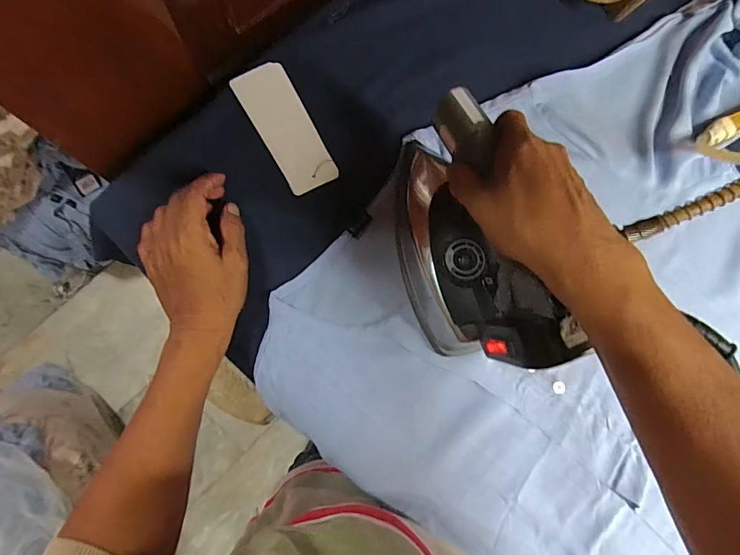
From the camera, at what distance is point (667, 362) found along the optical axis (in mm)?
200

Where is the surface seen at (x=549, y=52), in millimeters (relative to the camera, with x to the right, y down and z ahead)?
(183, -229, 435)

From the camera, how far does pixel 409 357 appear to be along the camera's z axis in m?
0.38

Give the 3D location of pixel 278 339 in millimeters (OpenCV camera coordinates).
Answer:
(-77, 52, 359)

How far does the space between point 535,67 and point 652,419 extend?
362mm

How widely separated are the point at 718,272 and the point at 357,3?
0.45 m

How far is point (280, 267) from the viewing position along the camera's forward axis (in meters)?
0.37

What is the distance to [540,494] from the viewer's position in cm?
38.1

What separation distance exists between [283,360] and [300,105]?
229 mm

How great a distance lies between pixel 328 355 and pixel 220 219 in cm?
14.4

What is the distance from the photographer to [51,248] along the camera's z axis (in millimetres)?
933

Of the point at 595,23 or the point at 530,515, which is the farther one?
the point at 595,23

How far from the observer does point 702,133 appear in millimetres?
427

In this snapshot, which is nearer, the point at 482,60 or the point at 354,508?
the point at 354,508

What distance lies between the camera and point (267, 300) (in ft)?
1.19

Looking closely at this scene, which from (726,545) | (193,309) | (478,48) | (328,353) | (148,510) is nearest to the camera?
(726,545)

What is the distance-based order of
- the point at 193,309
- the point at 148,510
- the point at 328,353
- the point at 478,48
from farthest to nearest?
the point at 478,48
the point at 328,353
the point at 193,309
the point at 148,510

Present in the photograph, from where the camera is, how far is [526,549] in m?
0.38

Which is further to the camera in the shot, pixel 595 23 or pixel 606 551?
pixel 595 23

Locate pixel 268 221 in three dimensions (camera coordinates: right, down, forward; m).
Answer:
(-0.089, -0.049, 0.375)

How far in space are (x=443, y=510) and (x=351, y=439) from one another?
10.2cm

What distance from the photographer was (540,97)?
1.379 ft

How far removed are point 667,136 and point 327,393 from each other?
0.42 metres
